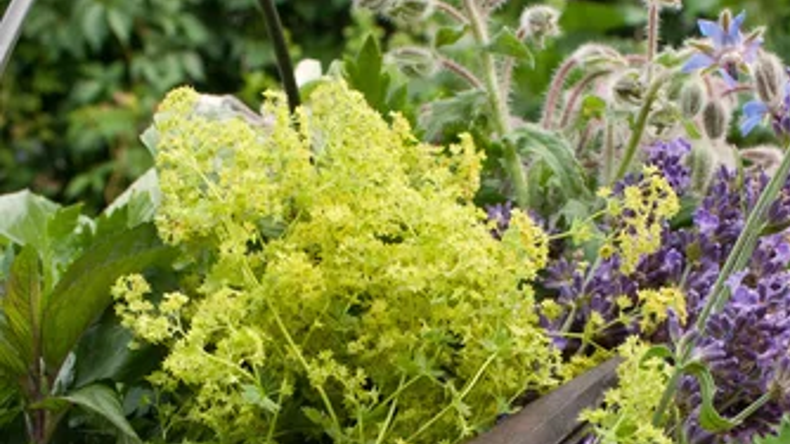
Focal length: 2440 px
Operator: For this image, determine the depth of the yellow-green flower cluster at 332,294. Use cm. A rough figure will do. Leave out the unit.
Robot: 92
